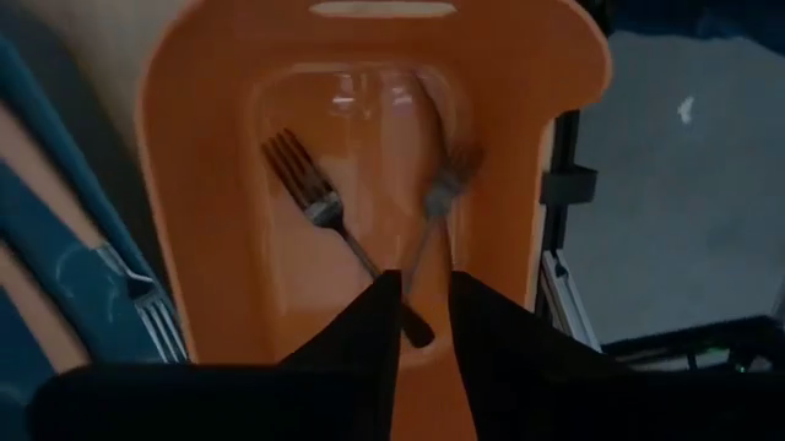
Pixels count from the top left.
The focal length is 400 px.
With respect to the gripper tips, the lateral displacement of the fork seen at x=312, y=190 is 6.6 centimetres to the left.
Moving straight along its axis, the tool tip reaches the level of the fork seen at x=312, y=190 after 16.2 centimetres.
